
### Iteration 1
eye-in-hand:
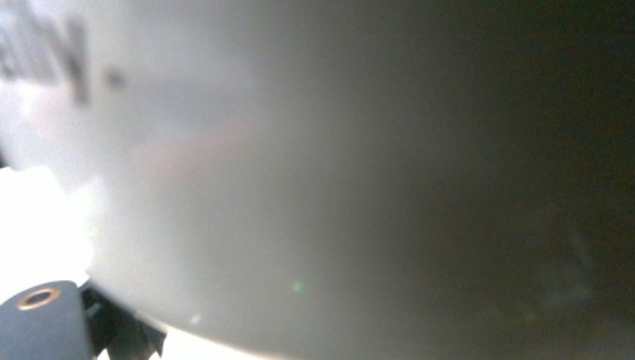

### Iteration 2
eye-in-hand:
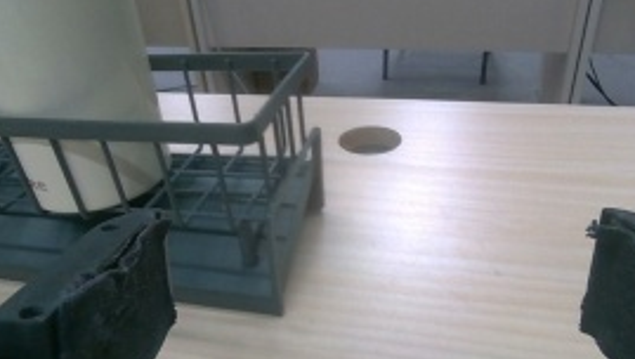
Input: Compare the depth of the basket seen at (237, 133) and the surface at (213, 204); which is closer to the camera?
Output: The basket seen at (237, 133)
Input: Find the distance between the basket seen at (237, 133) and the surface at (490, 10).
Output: ~57.0 inches
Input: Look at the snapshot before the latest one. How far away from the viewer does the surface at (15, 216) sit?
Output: ~15.0 inches
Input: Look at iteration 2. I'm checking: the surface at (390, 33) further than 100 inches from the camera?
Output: No
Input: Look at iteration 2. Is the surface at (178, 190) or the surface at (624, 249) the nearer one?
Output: The surface at (624, 249)
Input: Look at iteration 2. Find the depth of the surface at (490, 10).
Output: ~57.9 inches
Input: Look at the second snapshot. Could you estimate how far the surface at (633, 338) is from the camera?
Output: ~3.3 inches
